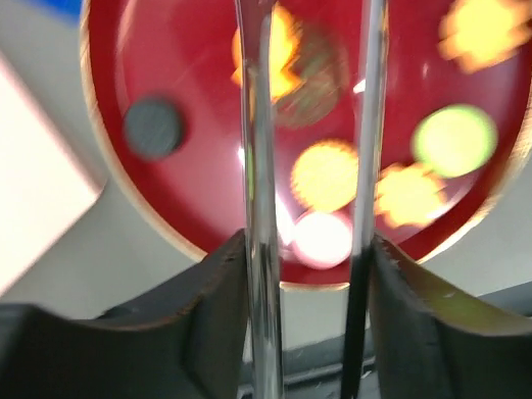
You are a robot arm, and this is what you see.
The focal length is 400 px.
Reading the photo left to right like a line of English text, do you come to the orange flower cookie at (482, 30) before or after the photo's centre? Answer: after
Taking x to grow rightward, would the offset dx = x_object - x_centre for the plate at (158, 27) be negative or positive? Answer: negative
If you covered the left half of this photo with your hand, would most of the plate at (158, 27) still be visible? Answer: no
